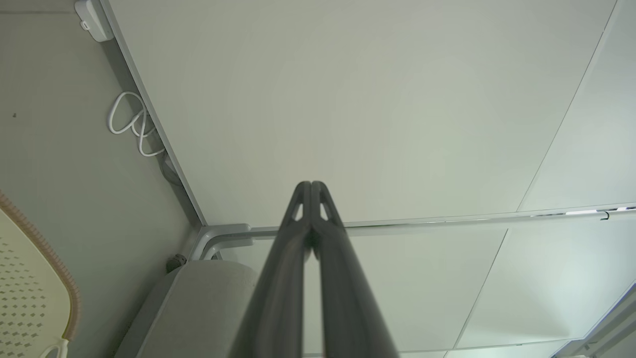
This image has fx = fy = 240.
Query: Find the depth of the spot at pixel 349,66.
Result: 24.4 in
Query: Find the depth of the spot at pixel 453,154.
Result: 29.7 in
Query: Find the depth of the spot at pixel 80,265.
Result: 19.8 in
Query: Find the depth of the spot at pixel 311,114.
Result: 27.1 in
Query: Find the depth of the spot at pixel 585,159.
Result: 30.2 in
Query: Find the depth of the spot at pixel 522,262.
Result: 39.5 in
